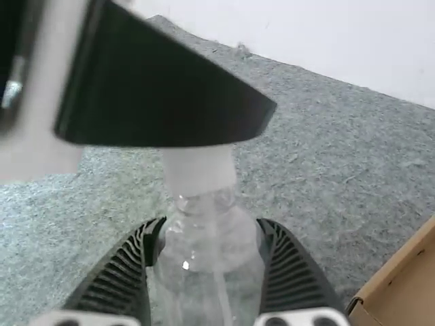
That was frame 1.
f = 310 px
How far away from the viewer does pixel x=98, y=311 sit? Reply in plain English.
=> I'd estimate 7.5 cm.
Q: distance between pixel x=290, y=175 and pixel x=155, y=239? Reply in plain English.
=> Approximately 22.6 cm.
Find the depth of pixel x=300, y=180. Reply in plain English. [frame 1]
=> It's about 30.8 cm away.
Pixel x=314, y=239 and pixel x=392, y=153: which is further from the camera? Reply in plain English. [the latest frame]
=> Looks like pixel x=392, y=153.
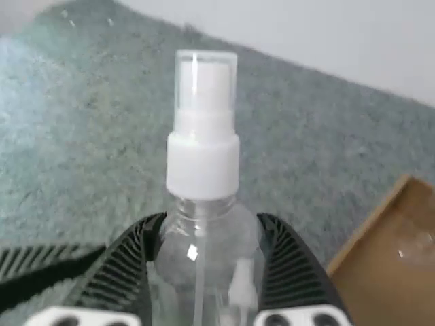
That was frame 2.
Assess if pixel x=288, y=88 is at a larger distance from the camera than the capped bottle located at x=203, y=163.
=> yep
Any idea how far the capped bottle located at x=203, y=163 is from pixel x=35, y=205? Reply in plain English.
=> It's about 29.6 cm.
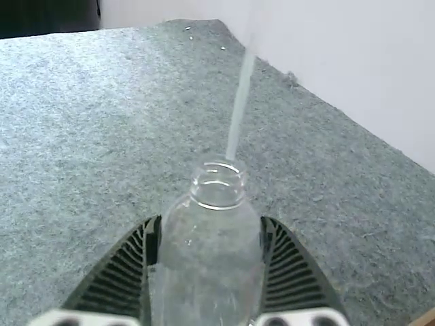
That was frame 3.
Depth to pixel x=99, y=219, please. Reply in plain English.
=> The camera is 27.3 cm from pixel x=99, y=219.
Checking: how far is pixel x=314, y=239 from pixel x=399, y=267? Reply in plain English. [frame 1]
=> Somewhere around 6.7 cm.
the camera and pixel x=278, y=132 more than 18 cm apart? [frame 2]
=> yep
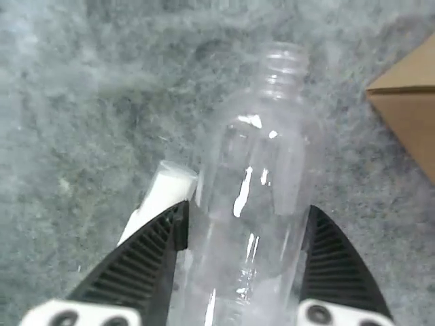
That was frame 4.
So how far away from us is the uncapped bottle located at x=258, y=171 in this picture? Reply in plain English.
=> About 12.0 cm from the camera.
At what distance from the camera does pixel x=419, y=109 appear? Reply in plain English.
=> Around 9.4 cm.
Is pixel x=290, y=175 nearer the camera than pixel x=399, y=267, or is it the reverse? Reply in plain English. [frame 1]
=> Closer: pixel x=399, y=267
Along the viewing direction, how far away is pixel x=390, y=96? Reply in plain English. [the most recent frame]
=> It's 10.7 cm away.
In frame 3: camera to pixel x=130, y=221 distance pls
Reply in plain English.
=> About 27.6 cm from the camera.
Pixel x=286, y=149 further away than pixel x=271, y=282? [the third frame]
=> yep
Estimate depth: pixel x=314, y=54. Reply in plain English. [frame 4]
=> Maybe 12.7 cm.
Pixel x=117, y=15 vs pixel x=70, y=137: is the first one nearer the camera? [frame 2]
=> nope
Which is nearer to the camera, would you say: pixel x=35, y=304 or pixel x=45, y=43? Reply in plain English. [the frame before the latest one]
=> Closer: pixel x=35, y=304
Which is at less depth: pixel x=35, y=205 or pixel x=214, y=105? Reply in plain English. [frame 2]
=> Going with pixel x=214, y=105.
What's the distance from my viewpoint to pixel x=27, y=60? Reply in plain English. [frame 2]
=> The camera is 47.8 cm from pixel x=27, y=60.
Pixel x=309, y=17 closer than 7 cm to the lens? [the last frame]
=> nope
